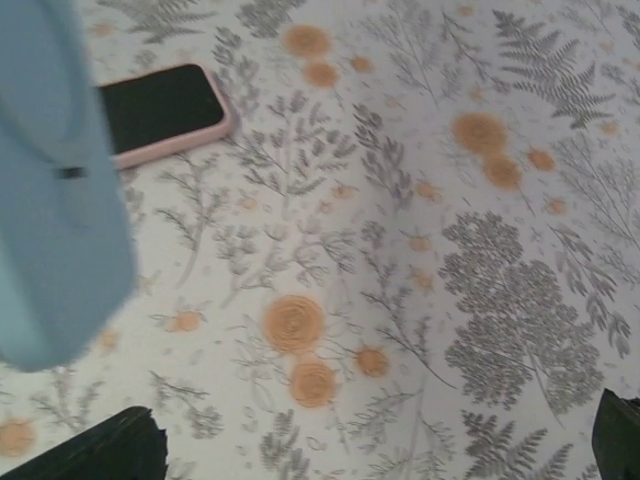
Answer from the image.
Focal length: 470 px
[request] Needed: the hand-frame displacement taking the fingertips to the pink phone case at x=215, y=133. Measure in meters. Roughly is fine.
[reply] 0.13 m to the left / 0.01 m up / 0.28 m forward
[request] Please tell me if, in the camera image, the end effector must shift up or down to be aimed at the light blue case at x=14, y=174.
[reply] Up
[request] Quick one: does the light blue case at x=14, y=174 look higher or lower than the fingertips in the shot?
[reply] Higher
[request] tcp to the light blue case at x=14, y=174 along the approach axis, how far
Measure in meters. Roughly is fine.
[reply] About 0.03 m
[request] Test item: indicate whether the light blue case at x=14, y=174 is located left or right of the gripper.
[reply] Left
